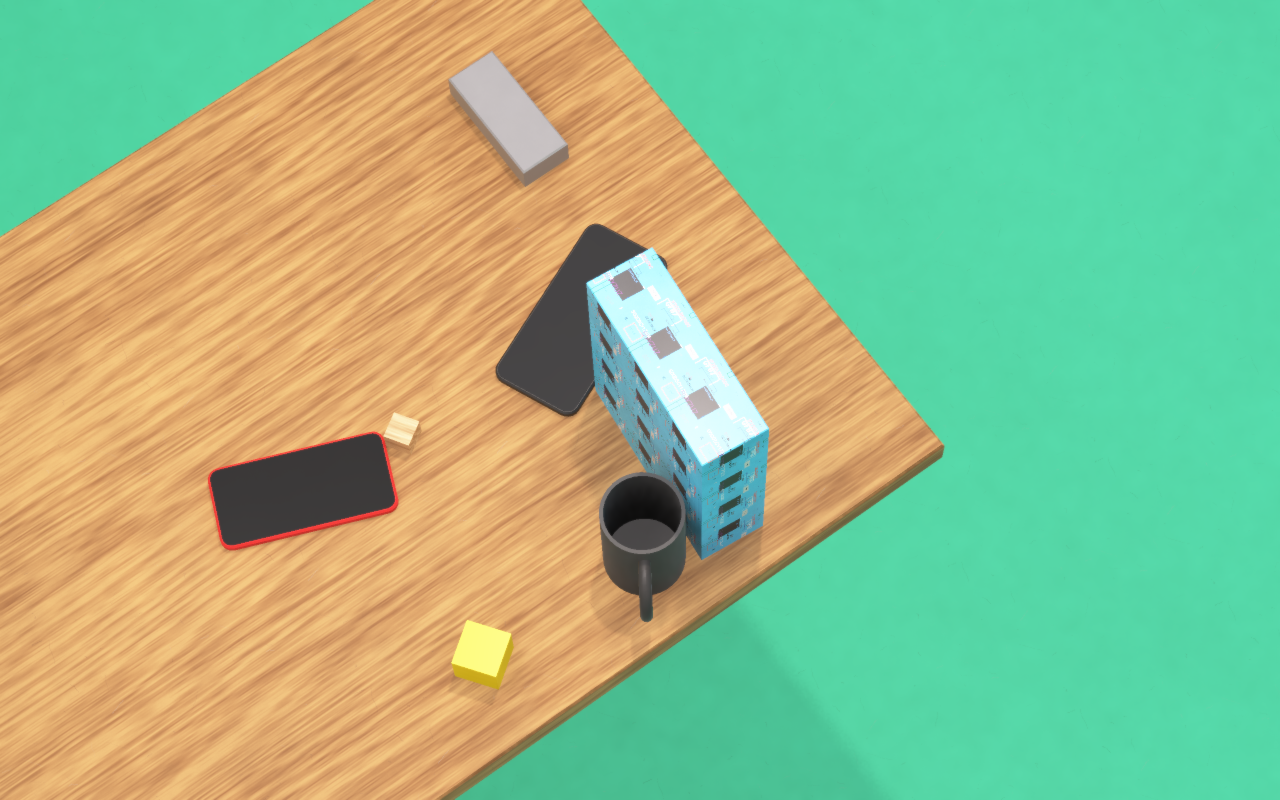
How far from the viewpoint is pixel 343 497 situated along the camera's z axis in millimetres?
2361

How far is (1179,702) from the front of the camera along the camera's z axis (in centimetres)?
302.3

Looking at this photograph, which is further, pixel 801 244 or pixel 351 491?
pixel 801 244

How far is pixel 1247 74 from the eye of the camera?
3.282m

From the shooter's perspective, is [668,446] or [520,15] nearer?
[668,446]

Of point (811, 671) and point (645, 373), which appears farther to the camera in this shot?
point (811, 671)

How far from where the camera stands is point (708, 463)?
2.146 meters

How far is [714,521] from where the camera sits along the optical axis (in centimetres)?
227.5

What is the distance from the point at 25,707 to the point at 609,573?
0.466 metres

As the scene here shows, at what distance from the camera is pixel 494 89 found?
2.468 metres

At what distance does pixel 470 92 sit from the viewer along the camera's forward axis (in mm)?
2468

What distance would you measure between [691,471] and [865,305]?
1.029 metres

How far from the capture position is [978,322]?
125.17 inches

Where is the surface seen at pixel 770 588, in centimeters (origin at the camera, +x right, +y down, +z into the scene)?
(13.5, 19.5, 307.5)

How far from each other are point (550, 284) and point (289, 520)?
0.944 feet

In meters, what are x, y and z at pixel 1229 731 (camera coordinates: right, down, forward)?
(0.597, 0.336, 3.011)

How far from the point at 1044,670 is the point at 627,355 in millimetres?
995
